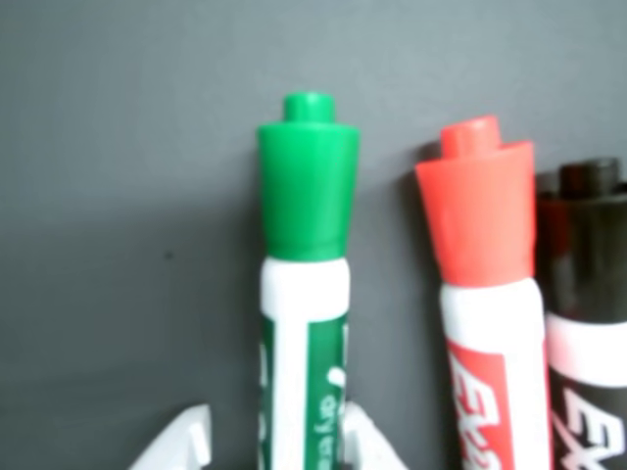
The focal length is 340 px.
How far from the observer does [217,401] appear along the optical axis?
0.087 meters

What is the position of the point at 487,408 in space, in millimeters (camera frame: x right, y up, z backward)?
(34, -33, -67)

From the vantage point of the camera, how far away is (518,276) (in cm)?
6.0

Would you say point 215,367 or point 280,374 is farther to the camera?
point 215,367

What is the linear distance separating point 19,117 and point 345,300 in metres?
0.076

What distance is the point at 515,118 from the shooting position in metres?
0.068

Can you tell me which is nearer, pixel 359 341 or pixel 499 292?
pixel 499 292

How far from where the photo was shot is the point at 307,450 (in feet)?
0.213

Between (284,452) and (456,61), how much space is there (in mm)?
82

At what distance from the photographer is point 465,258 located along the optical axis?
6.1cm

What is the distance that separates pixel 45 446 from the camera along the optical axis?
93mm

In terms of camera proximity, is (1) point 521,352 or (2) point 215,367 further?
(2) point 215,367

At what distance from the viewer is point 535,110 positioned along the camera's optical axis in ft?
0.221

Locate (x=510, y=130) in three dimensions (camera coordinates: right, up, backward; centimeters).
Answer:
(4.0, 2.2, -6.9)

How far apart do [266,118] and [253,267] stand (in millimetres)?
32

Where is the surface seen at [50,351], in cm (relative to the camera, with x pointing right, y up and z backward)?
(-6.5, -2.8, -8.4)

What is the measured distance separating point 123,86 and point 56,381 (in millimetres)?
75

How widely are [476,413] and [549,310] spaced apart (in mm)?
25

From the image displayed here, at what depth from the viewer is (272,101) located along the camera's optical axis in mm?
68

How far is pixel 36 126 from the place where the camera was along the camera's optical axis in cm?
7.0

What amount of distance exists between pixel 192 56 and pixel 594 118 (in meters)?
0.080
